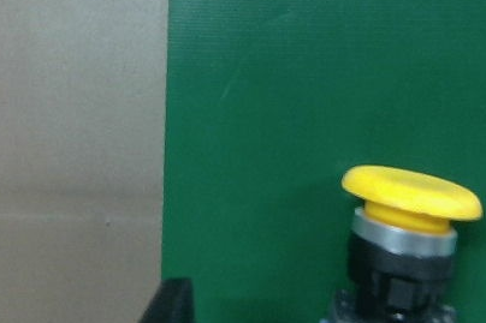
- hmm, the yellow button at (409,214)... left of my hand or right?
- Right.
